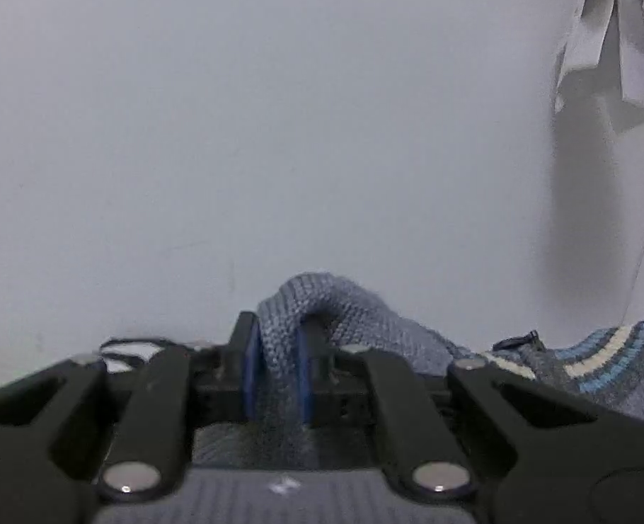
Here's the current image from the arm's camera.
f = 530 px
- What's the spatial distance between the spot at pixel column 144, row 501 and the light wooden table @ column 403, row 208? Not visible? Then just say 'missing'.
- missing
- how far away is the white wall @ column 203, row 8 from the camera in this shot
Not visible? Then just say 'missing'.
- Approximately 672 mm
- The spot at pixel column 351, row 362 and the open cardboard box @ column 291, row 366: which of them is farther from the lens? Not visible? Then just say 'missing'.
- missing
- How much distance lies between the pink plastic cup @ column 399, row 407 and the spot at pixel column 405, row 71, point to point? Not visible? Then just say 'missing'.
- missing
